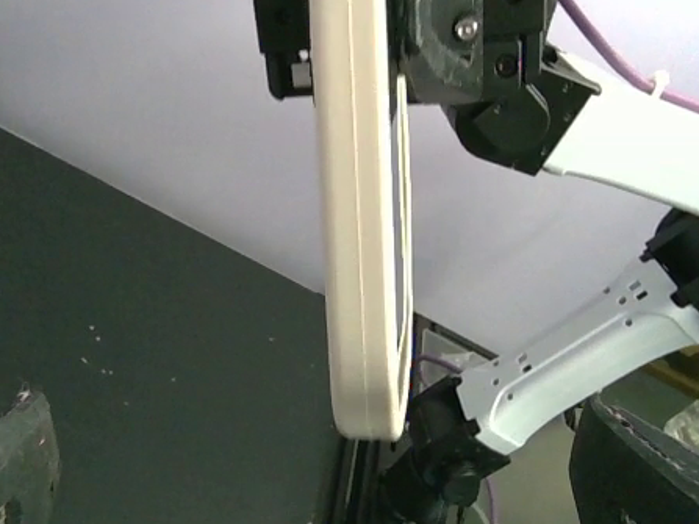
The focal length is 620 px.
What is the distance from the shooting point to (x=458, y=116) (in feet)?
1.014

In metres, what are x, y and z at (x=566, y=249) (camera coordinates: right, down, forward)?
(0.278, -0.017, 0.805)

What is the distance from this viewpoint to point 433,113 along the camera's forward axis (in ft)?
2.360

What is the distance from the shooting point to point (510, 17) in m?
0.218

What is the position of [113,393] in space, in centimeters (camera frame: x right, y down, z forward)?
(-21.5, 12.0, 55.4)

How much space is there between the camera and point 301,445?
2.043ft

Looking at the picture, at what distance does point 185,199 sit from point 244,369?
0.902 feet

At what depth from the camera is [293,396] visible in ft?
2.175

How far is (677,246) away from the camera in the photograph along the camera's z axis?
0.452 m

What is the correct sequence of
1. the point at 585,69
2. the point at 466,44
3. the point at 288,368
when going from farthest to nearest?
the point at 288,368 > the point at 585,69 > the point at 466,44

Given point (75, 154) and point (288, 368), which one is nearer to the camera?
point (288, 368)

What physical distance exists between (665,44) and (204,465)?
0.623 meters

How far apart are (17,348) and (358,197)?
536 mm

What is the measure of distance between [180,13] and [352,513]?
56.8cm

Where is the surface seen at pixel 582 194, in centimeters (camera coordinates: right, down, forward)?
(28.3, -8.3, 76.2)

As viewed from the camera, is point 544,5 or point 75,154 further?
point 75,154

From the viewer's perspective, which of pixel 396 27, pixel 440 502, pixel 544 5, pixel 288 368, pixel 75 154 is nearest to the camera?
pixel 396 27

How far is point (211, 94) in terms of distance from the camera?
28.82 inches

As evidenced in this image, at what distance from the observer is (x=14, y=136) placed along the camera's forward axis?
740 millimetres

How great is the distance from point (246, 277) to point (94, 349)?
231 mm

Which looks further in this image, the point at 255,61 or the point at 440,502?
the point at 255,61

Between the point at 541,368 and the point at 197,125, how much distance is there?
19.56 inches

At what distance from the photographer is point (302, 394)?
673mm
